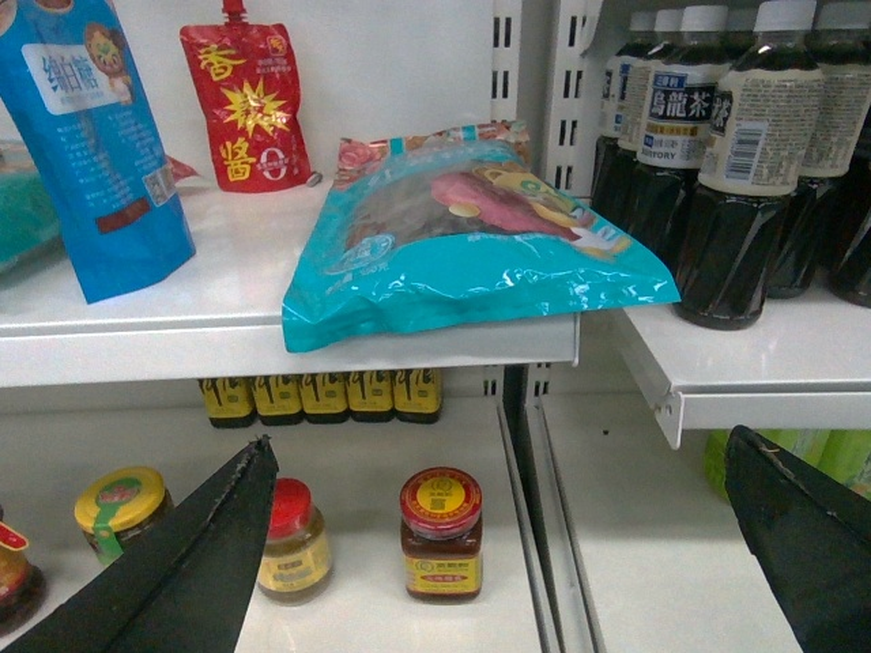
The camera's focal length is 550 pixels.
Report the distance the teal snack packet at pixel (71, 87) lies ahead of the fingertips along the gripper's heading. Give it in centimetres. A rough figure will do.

Approx. 26 centimetres.

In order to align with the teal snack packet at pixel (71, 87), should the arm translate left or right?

Left.

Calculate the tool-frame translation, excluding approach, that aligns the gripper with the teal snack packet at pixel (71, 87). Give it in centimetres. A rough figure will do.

Left: 21 centimetres, then up: 4 centimetres.

